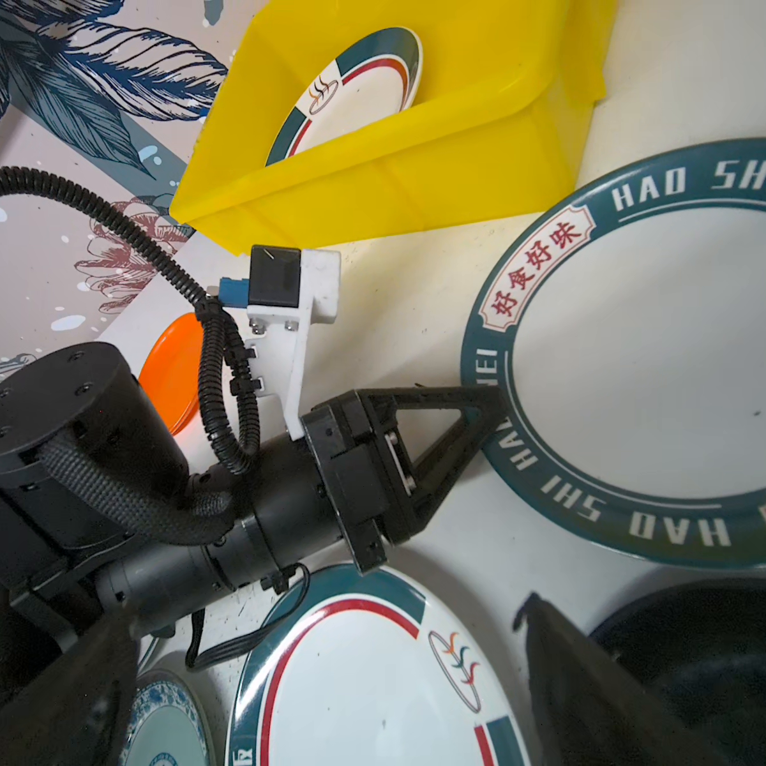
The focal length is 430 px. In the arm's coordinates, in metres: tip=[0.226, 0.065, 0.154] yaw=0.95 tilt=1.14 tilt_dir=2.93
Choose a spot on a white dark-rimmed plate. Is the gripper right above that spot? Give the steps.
White dark-rimmed plate: pixel (366, 684)
Spot straight below the gripper: (550, 636)
Error right in the image: about -0.099 m
Error up in the image: about -0.021 m
Image right, in the arm's axes = (cos(yaw), sin(yaw)) = (cos(0.95), sin(0.95)) = (0.582, 0.813)
Image up, in the arm's axes = (-sin(yaw), cos(yaw)) = (-0.813, 0.582)
Move = error right * image right + error up * image up = -0.099 * (0.582, 0.813) + (-0.021) * (-0.813, 0.582) = (-0.041, -0.093) m
Goal = tip + move = (0.226, 0.065) + (-0.041, -0.093) = (0.185, -0.028) m
Length of the move = sqrt((-0.041)^2 + (-0.093)^2) = 0.102 m
Lined up (within 0.02 m)? 0.102 >= 0.02, so no
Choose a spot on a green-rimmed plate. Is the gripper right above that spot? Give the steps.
Green-rimmed plate: pixel (707, 333)
Spot straight below the gripper: (550, 636)
Error right in the image: about 0.093 m
Error up in the image: about 0.109 m
Image right, in the arm's axes = (cos(yaw), sin(yaw)) = (cos(0.95), sin(0.95)) = (0.582, 0.813)
Image up, in the arm's axes = (-sin(yaw), cos(yaw)) = (-0.813, 0.582)
Move = error right * image right + error up * image up = 0.093 * (0.582, 0.813) + 0.109 * (-0.813, 0.582) = (-0.034, 0.139) m
Goal = tip + move = (0.226, 0.065) + (-0.034, 0.139) = (0.192, 0.204) m
Length of the move = sqrt((-0.034)^2 + 0.139^2) = 0.143 m
Lined up (within 0.02 m)? 0.143 >= 0.02, so no
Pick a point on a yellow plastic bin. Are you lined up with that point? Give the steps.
Yellow plastic bin: pixel (477, 155)
Spot straight below the gripper: (550, 636)
Error right in the image: about 0.032 m (as if seen from straight overhead; perspective puts the point's pixel left of the landing spot)
Error up in the image: about 0.218 m
Image right, in the arm's axes = (cos(yaw), sin(yaw)) = (cos(0.95), sin(0.95)) = (0.582, 0.813)
Image up, in the arm's axes = (-sin(yaw), cos(yaw)) = (-0.813, 0.582)
Move = error right * image right + error up * image up = 0.032 * (0.582, 0.813) + 0.218 * (-0.813, 0.582) = (-0.159, 0.153) m
Goal = tip + move = (0.226, 0.065) + (-0.159, 0.153) = (0.067, 0.218) m
Length of the move = sqrt((-0.159)^2 + 0.153^2) = 0.221 m
Lined up (within 0.02 m)? 0.221 >= 0.02, so no
